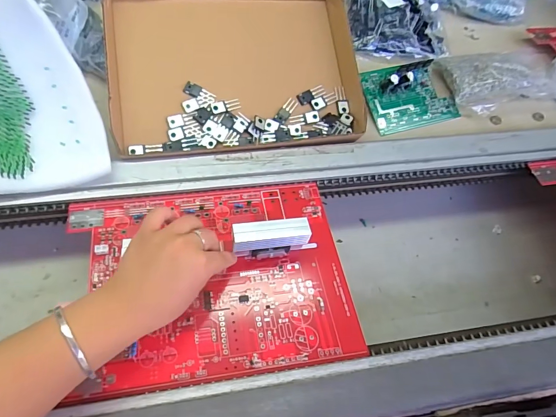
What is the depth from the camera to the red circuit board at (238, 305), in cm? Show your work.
Edges: (63, 400), (367, 355)
Real span parallel to the image plane ≈ 30.1 cm
Span in pixels = √((367 - 63)² + (400 - 355)²) = 307 px
Focal length ≈ 360 px
Distance from the camera = focal length × real span / span in pixels = 360 × 30.1 / 307 = 35.3 cm
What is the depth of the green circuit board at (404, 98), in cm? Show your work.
Edges: (372, 119), (453, 99)
Real span parallel to the image plane ≈ 11.7 cm
Span in pixels = √((453 - 372)² + (119 - 99)²) = 83 px
Distance from the camera = focal length × real span / span in pixels = 360 × 11.7 / 83 = 50.7 cm
